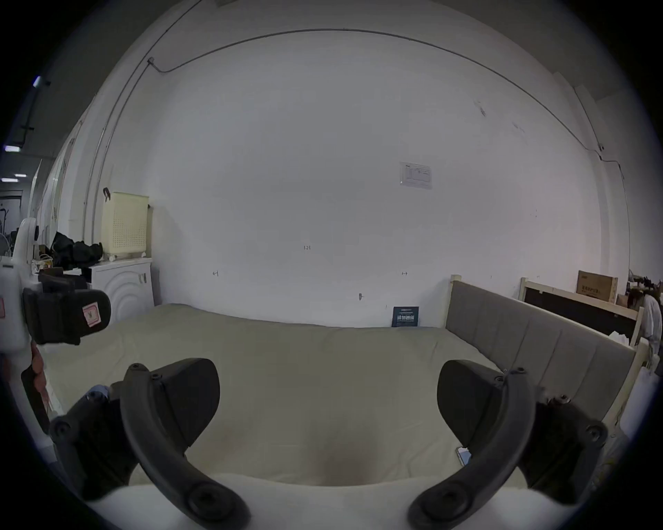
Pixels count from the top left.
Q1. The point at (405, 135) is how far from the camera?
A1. 108.6 centimeters

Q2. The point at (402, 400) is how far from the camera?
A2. 51.5 centimeters

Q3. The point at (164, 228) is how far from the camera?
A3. 118.4 centimeters

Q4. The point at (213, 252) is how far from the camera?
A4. 118.8 centimeters

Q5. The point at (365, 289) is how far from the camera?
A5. 119.4 centimeters

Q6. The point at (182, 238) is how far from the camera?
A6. 118.7 centimeters

